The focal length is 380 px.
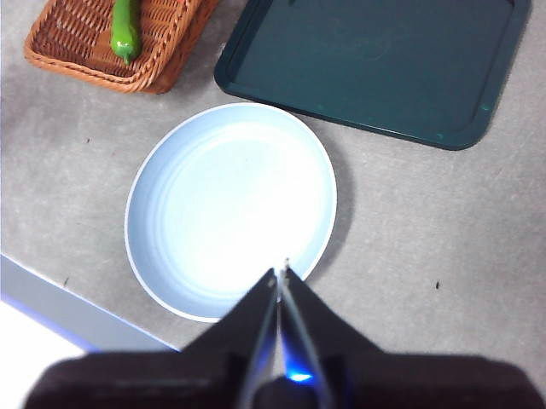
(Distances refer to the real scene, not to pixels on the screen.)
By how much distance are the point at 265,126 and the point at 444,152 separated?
0.161 m

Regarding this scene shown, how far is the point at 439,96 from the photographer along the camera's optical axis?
0.327m

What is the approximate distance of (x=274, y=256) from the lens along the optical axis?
0.332 meters

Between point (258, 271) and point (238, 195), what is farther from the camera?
point (238, 195)

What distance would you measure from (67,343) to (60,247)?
9.7 centimetres

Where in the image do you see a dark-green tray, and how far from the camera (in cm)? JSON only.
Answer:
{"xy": [376, 64], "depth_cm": 35.3}

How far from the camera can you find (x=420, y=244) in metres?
0.301

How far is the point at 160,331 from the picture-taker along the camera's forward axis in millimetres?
344

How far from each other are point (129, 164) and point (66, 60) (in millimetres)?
156

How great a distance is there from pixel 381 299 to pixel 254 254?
0.112m

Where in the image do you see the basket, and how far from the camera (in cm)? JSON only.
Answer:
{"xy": [160, 43], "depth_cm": 35.6}

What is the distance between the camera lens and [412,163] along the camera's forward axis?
321 mm

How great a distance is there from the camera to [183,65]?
16.51 inches

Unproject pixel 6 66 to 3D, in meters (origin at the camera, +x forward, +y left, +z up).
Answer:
(0.521, 0.371, 0.187)

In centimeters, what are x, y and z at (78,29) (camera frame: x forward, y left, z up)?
(45.1, 23.4, 20.4)

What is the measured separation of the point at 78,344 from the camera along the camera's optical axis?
0.368 m

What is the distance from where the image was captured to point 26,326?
1.278ft

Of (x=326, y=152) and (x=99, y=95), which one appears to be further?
(x=99, y=95)

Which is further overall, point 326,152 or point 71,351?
point 71,351
